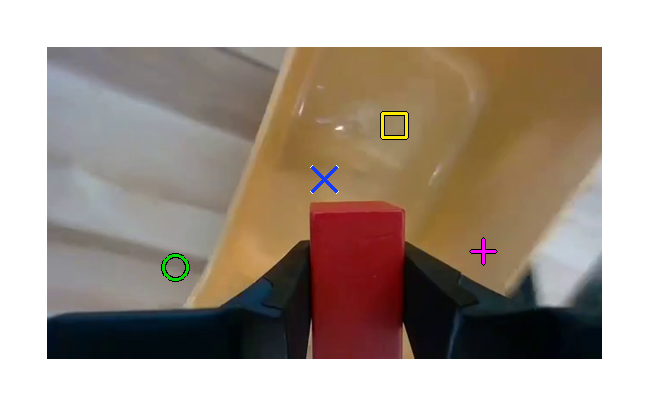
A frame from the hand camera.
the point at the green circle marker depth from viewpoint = 19.4 cm
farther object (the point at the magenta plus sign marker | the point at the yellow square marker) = the point at the yellow square marker
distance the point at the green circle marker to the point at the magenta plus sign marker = 19.6 cm
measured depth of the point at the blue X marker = 18.6 cm
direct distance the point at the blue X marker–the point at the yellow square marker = 5.6 cm
